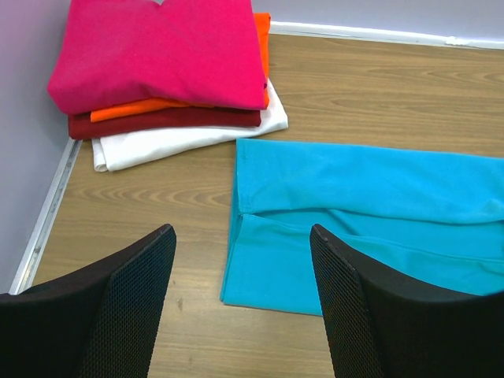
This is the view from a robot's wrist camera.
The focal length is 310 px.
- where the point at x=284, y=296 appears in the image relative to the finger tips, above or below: Below
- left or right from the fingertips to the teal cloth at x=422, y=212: Right
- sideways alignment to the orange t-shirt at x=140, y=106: Left: 13 cm
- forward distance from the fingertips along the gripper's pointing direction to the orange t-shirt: 24 cm
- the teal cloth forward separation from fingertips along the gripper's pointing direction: 15 cm
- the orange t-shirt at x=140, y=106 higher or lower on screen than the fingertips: Higher
